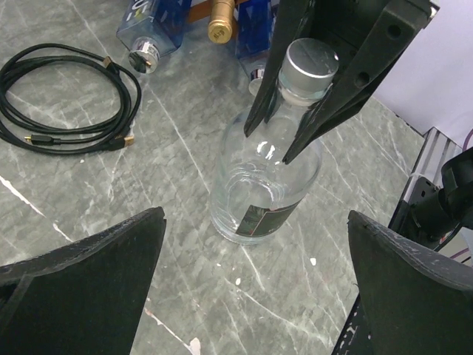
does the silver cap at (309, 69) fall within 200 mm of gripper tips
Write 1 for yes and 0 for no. 1
